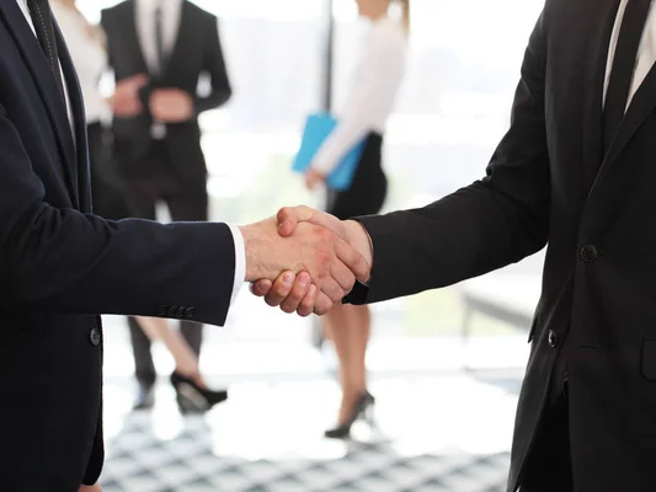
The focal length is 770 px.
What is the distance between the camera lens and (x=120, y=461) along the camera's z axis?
130 inches

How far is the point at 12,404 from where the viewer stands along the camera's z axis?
134 cm

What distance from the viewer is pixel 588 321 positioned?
1.26m

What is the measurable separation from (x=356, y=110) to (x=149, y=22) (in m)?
1.08

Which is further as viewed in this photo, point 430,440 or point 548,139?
point 430,440

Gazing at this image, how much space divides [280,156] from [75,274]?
2.91 m

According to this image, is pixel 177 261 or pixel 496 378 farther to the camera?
pixel 496 378

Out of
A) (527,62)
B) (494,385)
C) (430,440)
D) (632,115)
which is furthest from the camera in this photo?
(494,385)

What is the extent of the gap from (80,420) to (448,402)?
291cm

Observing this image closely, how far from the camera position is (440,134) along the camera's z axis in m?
4.27

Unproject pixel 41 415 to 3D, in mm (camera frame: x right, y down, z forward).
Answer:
(-506, 298, 1371)

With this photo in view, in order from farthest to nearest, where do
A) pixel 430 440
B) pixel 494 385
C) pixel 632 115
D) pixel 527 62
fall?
pixel 494 385, pixel 430 440, pixel 527 62, pixel 632 115

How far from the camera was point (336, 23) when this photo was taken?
394cm

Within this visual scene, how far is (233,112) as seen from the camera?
13.3 feet

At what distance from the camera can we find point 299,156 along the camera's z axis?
3.90 metres

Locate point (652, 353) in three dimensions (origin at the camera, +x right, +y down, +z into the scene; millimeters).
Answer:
(509, 169, 1204)

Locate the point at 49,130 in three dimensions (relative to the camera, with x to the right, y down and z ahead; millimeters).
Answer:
(-478, -198, 1336)

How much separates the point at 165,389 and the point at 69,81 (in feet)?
9.13

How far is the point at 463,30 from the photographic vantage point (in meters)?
4.21

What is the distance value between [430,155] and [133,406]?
6.72ft

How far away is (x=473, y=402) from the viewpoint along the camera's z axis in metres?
4.11

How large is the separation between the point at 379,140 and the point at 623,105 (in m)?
2.55

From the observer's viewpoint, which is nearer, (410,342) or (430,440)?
(430,440)
